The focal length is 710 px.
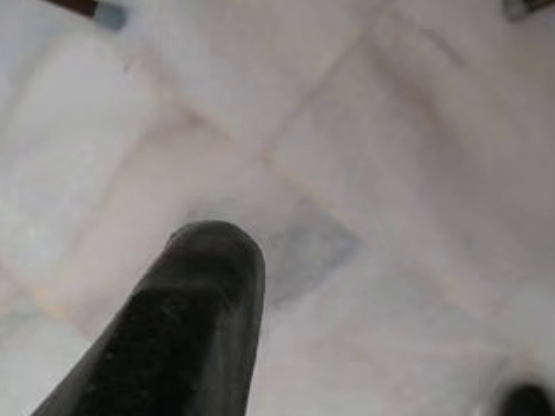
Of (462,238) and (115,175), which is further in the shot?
(115,175)

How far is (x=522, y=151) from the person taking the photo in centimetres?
65.1

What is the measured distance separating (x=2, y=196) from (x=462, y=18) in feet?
1.673

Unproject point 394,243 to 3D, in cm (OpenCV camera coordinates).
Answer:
(11.3, 3.4, 66.9)

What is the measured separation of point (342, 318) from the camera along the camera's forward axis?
67.1 centimetres

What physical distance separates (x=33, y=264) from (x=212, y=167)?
21.1 centimetres

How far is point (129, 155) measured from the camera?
75.1 centimetres

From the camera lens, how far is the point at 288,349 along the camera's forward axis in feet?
2.232

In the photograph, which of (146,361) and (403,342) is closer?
(146,361)

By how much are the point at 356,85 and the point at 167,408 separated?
26.01 inches

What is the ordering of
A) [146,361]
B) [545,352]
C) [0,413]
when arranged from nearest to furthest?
[146,361], [545,352], [0,413]

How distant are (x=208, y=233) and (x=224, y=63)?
2.175 feet

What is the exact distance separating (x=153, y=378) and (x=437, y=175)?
62.8 centimetres

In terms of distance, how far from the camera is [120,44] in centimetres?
77.4

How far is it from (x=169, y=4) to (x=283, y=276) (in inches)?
12.38

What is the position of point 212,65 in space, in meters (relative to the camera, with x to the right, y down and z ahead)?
(-0.065, -0.147, 0.743)

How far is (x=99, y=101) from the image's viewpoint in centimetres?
77.0

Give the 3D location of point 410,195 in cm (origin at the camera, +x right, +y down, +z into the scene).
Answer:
(12.8, -1.2, 67.2)

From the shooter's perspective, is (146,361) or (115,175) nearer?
(146,361)

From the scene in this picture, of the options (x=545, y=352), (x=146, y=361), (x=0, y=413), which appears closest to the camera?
(x=146, y=361)

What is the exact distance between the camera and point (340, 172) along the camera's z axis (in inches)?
27.26

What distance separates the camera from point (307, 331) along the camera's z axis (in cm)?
67.8

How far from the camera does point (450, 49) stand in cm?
68.3
